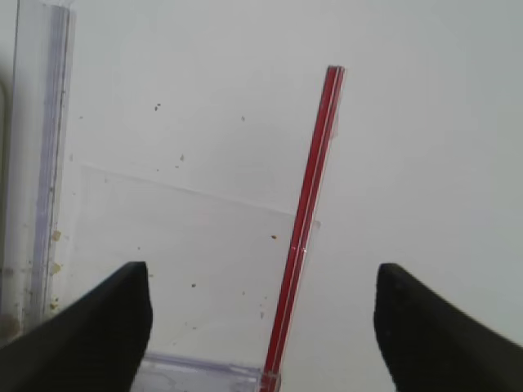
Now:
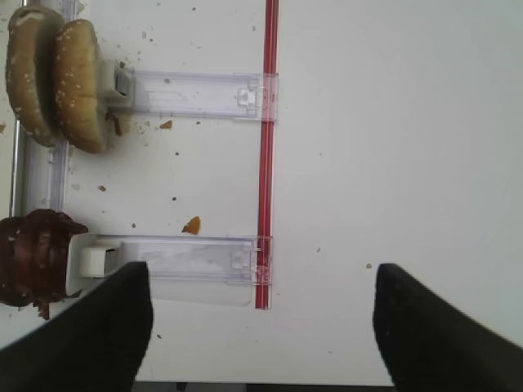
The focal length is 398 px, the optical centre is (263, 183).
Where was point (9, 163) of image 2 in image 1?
out of view
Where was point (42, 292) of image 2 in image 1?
out of view
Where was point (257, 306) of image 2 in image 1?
out of view
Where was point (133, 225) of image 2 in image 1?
out of view
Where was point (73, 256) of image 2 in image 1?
out of view
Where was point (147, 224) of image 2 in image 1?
out of view
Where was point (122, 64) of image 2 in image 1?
hidden
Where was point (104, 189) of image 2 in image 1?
out of view
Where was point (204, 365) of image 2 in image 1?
out of view
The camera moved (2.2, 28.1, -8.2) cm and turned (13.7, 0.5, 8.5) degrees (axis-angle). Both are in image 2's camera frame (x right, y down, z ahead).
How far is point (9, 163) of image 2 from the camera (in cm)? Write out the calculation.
In image 1: out of view, so can't triangulate
Depth ≈ 31.3 cm
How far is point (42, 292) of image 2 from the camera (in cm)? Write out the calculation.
In image 1: out of view, so can't triangulate
Depth ≈ 25.8 cm
